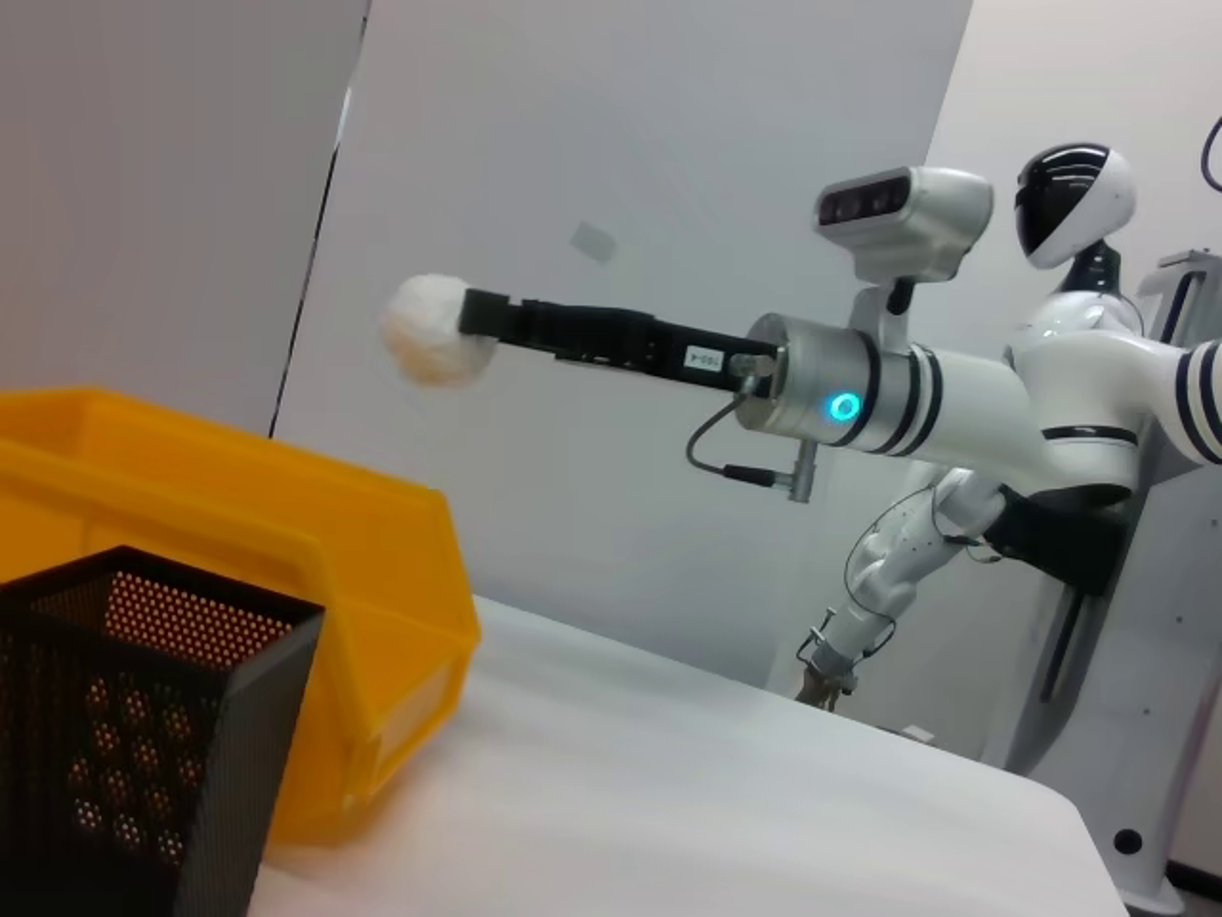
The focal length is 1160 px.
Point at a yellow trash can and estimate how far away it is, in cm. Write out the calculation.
Pixel: (273, 501)
Edge pixels: (64, 390), (428, 733)
Apparent size = sqrt((428 - 64)**2 + (733 - 390)**2) = 500 px
Actual size ~ 23.3 cm
Depth = focal length * actual size / apparent size = 1160 * 23.3 / 500 = 54.1 cm
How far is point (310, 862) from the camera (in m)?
0.432
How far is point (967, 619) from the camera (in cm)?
253.9
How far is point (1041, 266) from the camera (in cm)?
197.8
